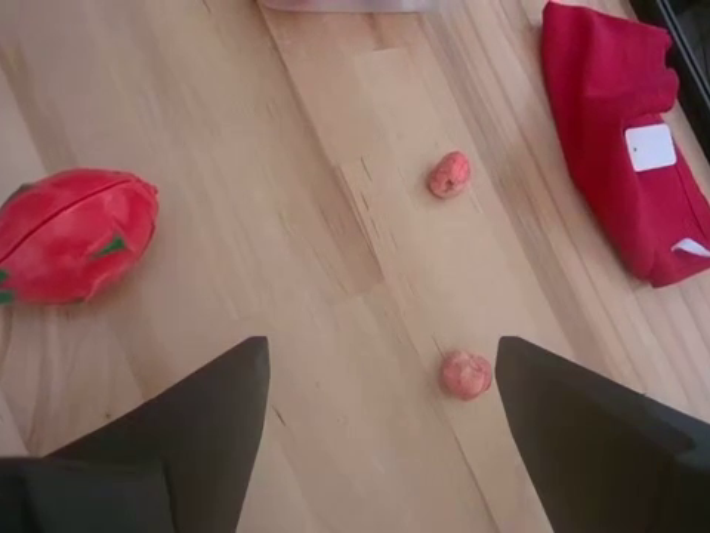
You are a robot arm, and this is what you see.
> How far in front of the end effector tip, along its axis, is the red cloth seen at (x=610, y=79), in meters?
approximately 0.284 meters
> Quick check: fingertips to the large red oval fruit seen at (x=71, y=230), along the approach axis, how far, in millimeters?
approximately 70 millimeters
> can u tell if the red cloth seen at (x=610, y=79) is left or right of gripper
right
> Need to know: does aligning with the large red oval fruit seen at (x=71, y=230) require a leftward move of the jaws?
yes
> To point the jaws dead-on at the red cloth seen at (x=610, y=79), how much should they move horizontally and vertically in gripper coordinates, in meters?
right by 0.186 meters, then up by 0.065 meters
